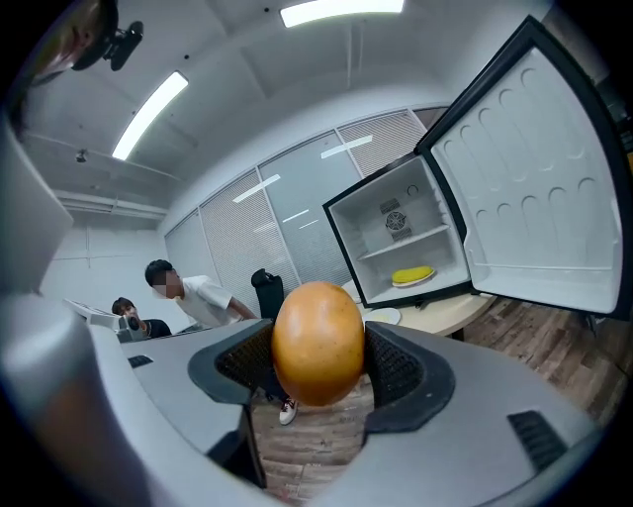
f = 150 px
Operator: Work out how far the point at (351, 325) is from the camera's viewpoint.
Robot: It's about 7.9 cm away.
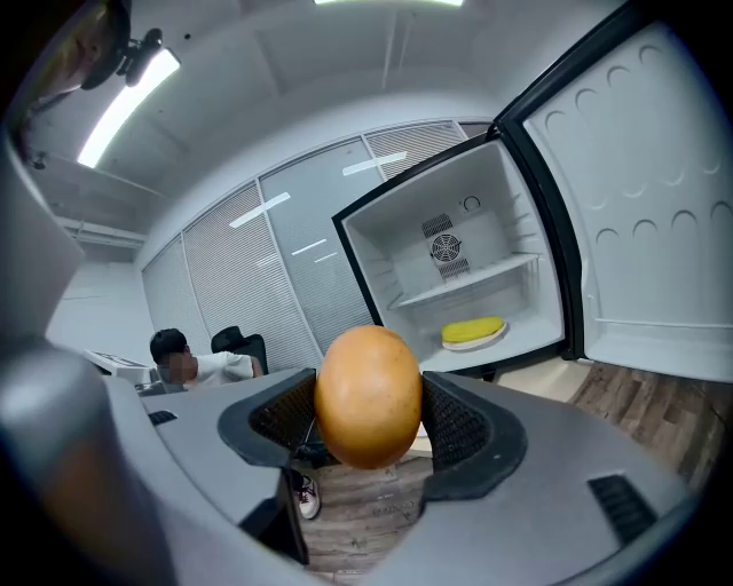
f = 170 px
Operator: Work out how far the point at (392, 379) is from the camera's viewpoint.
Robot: It's about 7.3 cm away.
